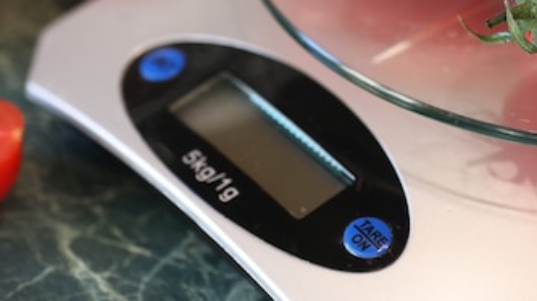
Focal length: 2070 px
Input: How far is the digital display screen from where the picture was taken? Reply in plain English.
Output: I'd estimate 20.0 inches.
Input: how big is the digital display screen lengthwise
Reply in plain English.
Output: 1.7 inches end to end.
